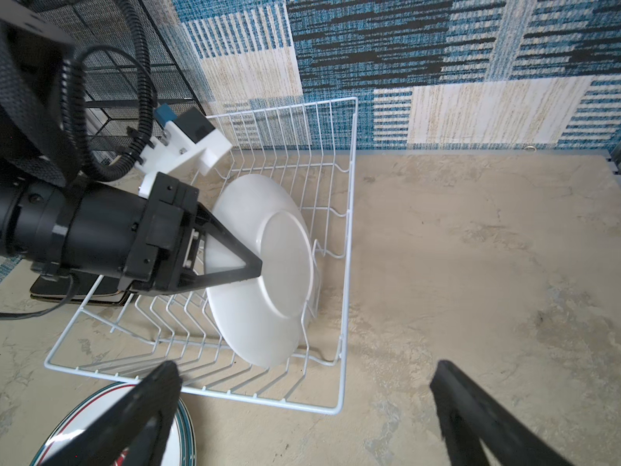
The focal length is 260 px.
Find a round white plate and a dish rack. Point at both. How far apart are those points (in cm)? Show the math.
Round white plate: at (257, 306), depth: about 25.4 cm
Dish rack: at (138, 343), depth: about 40.8 cm
Difference in the image plane: about 23.5 cm
Depth difference = 40.8 - 25.4 = 15.4 cm
Total distance = sqrt(difference in the image plane^2 + depth difference^2) = sqrt(23.5^2 + 15.4^2) = 28.1 cm
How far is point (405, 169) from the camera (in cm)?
50.2
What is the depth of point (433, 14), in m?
0.39
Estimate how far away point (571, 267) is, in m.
0.34
